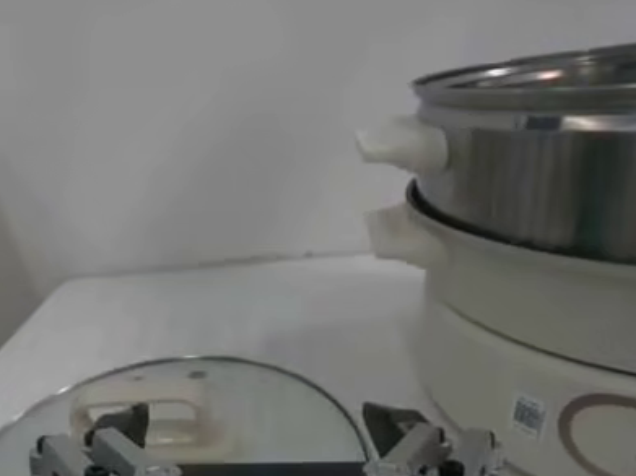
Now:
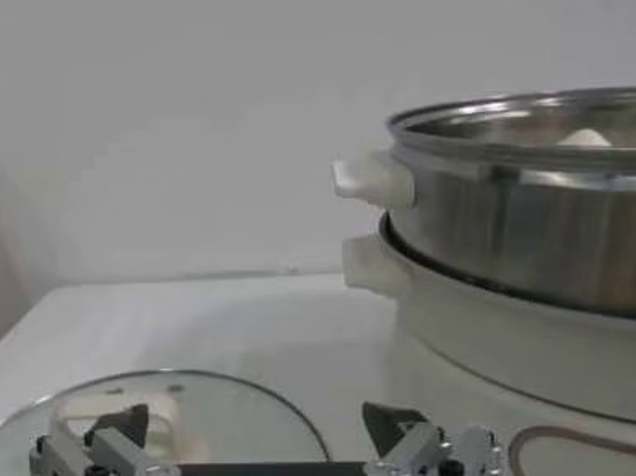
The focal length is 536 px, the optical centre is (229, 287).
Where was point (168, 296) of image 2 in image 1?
[182, 284]
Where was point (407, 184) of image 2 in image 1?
[439, 143]
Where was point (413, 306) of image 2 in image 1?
[448, 275]
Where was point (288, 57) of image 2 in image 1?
[297, 32]
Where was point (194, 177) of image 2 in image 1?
[204, 162]
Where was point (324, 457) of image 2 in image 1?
[357, 442]
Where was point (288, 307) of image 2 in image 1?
[307, 290]
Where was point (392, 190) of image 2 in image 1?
[423, 151]
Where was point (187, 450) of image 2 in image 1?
[214, 436]
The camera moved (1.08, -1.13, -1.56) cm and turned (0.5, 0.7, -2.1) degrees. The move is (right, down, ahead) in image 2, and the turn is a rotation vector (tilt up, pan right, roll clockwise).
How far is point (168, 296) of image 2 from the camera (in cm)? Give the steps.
In image 1: (182, 284)
Lens distortion: small
With the camera's turn undone = (182, 284) rotated by (-0.5, -0.7, 2.1) degrees = (175, 287)
Parallax in y = 287 - 296 = -9 px, too small to triangulate
Estimated depth ~ 67.3 cm
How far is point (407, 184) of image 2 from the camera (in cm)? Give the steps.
In image 1: (439, 143)
Lens distortion: small
With the camera's turn undone = (439, 143) rotated by (-0.5, -0.7, 2.1) degrees = (436, 156)
Parallax in x = 436 - 407 = 29 px
Pixels from centre = 436 - 229 = 207 px
Depth = (focal length * move right - pixels from centre * move ahead) / parallax = (536 * 1.08 - 207 * (-1.56)) / 29 = (578.88 - (-322.92)) / 29 = 901.8 / 29 = 31.1 cm
